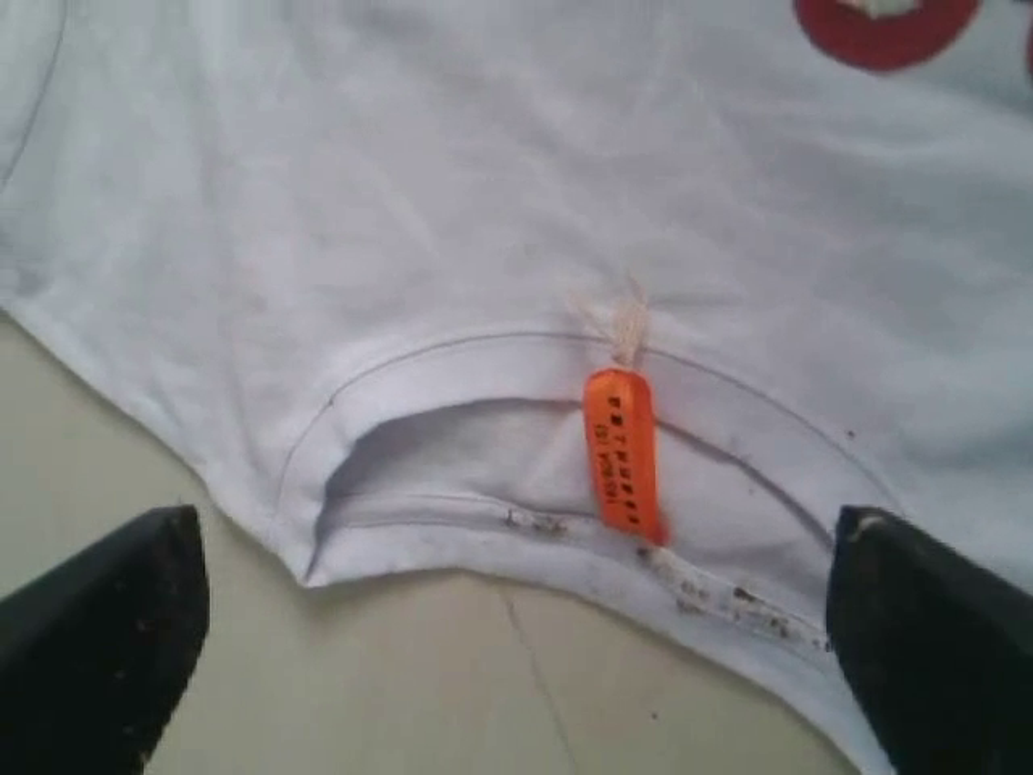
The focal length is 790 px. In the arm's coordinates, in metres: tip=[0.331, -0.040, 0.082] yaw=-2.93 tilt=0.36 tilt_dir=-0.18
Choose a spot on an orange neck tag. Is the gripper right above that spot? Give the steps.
Orange neck tag: pixel (625, 454)
Where the gripper would land: (633, 405)
Error right in the image: about -0.002 m
Error up in the image: about -0.013 m
Image right, in the arm's axes = (cos(yaw), sin(yaw)) = (cos(-2.93), sin(-2.93)) = (-0.978, -0.210)
Image up, in the arm's axes = (-sin(yaw), cos(yaw)) = (0.210, -0.978)
Move = error right * image right + error up * image up = -0.002 * (-0.978, -0.210) + (-0.013) * (0.210, -0.978) = (-0.001, 0.013) m
Goal = tip + move = (0.331, -0.040) + (-0.001, 0.013) = (0.330, -0.027) m
Length of the move = sqrt((-0.001)^2 + 0.013^2) = 0.013 m
Lined up (within 0.02 m)? 0.013 < 0.02, so yes
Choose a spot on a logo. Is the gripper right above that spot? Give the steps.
Logo: pixel (886, 25)
Where the gripper would land: (633, 405)
Error right in the image: about 0.050 m
Error up in the image: about 0.090 m
Image right, in the arm's axes = (cos(yaw), sin(yaw)) = (cos(-2.93), sin(-2.93)) = (-0.978, -0.210)
Image up, in the arm's axes = (-sin(yaw), cos(yaw)) = (0.210, -0.978)
Move = error right * image right + error up * image up = 0.050 * (-0.978, -0.210) + 0.090 * (0.210, -0.978) = (-0.030, -0.099) m
Goal = tip + move = (0.331, -0.040) + (-0.030, -0.099) = (0.301, -0.139) m
Length of the move = sqrt((-0.030)^2 + (-0.099)^2) = 0.103 m
Lined up (within 0.02 m)? 0.103 >= 0.02, so no
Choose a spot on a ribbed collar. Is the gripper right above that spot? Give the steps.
Ribbed collar: pixel (486, 517)
Where the gripper would land: (633, 405)
Error right in the image: about -0.045 m
Error up in the image: about -0.043 m
Image right, in the arm's axes = (cos(yaw), sin(yaw)) = (cos(-2.93), sin(-2.93)) = (-0.978, -0.210)
Image up, in the arm's axes = (-sin(yaw), cos(yaw)) = (0.210, -0.978)
Move = error right * image right + error up * image up = -0.045 * (-0.978, -0.210) + (-0.043) * (0.210, -0.978) = (0.035, 0.052) m
Goal = tip + move = (0.331, -0.040) + (0.035, 0.052) = (0.366, 0.012) m
Length of the move = sqrt(0.035^2 + 0.052^2) = 0.063 m
Lined up (within 0.02 m)? 0.063 >= 0.02, so no
